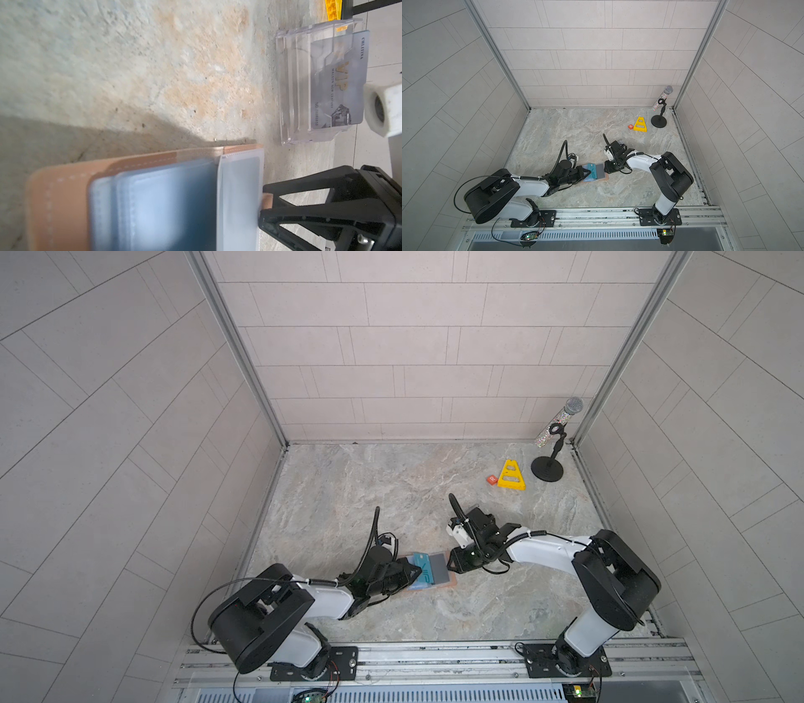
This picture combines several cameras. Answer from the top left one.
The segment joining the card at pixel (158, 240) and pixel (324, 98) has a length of 22.2 cm.
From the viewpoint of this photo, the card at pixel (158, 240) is 8.3 cm away.
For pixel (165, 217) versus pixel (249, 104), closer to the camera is pixel (165, 217).
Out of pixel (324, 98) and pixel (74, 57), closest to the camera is pixel (74, 57).
